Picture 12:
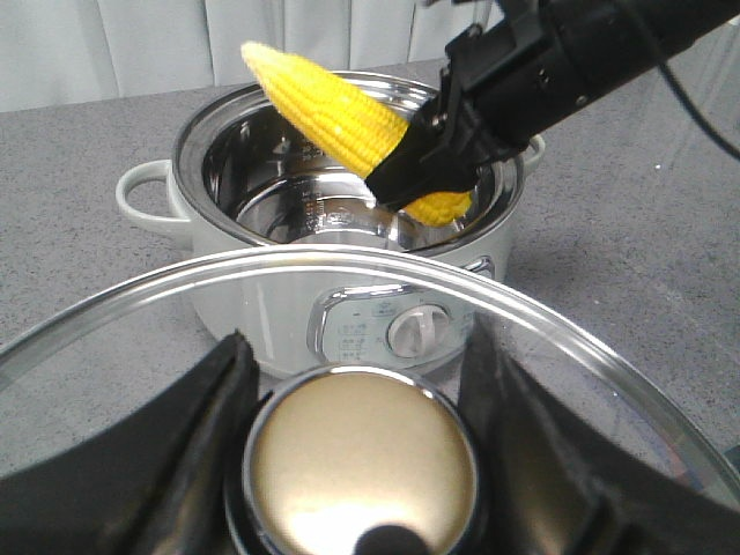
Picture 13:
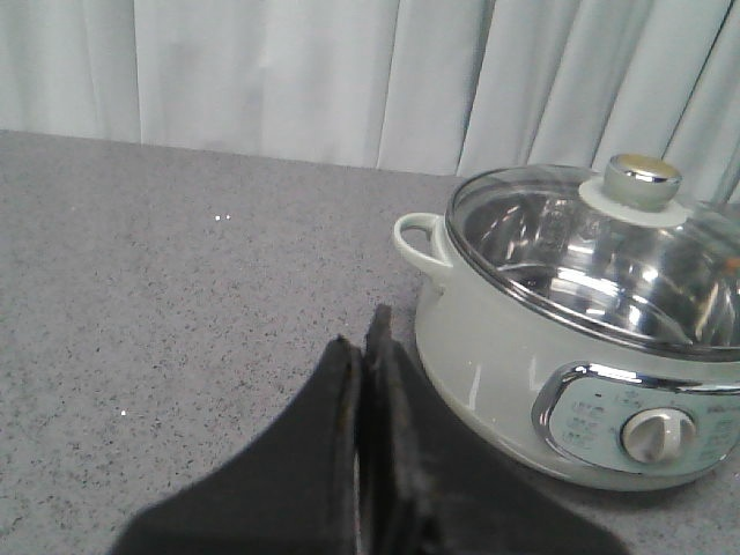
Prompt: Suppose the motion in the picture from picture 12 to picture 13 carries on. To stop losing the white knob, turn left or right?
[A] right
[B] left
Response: [A] right

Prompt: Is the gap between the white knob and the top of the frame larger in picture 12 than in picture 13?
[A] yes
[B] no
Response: [B] no

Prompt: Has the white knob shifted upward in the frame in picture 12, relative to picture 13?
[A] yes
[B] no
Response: [A] yes

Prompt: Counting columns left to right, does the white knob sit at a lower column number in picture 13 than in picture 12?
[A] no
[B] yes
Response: [A] no

